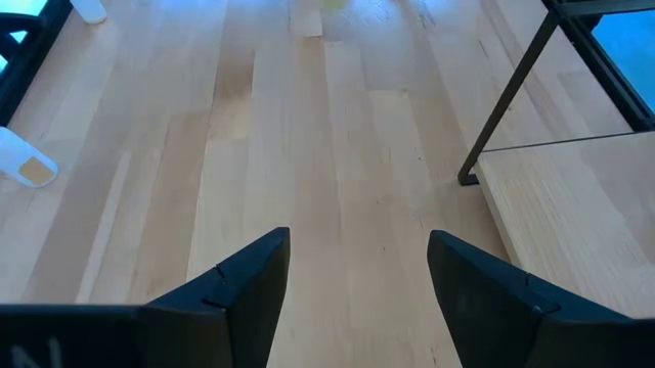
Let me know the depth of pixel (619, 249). Roughly 246 millimetres from the viewpoint.
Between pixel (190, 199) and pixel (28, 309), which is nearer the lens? Closer: pixel (28, 309)
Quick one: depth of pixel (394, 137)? Depth: 365 millimetres.
